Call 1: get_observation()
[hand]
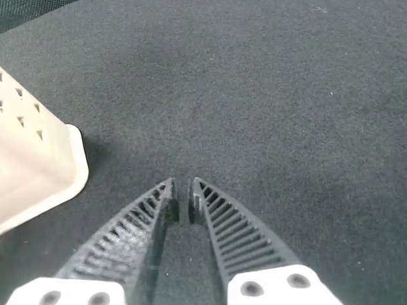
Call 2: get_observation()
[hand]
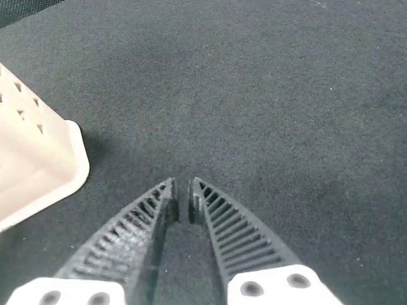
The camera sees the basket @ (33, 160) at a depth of 17.7 centimetres.
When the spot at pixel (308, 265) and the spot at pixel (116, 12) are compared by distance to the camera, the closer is the spot at pixel (308, 265).
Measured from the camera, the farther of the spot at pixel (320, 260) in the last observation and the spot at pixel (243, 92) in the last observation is the spot at pixel (243, 92) in the last observation.
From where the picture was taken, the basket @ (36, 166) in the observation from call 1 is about 17.9 centimetres away.
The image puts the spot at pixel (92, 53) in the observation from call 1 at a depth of 28.0 centimetres.
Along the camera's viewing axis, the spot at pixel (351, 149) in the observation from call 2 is 17.2 centimetres out.
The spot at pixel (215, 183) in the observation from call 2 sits 18.5 centimetres from the camera.
